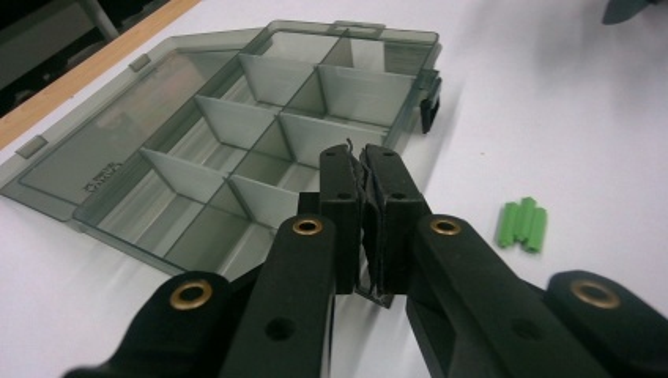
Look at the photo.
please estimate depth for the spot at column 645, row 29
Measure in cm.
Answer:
approx. 25.9 cm
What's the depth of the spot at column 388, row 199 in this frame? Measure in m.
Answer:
approx. 0.082 m
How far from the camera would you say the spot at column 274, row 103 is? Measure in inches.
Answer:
approx. 10.3 in
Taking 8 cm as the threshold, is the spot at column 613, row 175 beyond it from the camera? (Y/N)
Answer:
Y
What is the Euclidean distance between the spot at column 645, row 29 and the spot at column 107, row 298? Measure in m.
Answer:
approx. 0.408 m
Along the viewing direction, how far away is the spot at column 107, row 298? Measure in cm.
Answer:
approx. 18.2 cm
